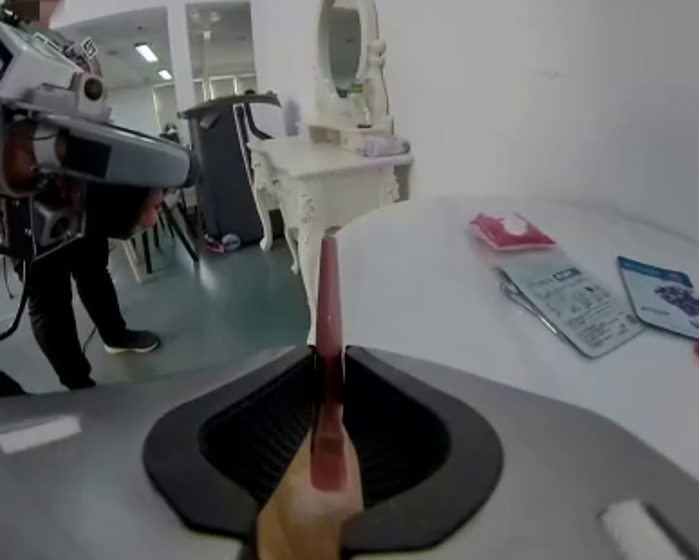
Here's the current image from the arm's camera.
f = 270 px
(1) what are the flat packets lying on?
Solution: they're on a white tabletop with a curved edge.
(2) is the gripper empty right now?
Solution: no, it's holding a thin reddish object between its jaws.
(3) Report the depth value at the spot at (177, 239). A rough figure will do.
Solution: 207 cm
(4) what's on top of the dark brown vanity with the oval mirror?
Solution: the vanity is actually white or cream, not dark brown, and there's a light purplish packet lying on it.
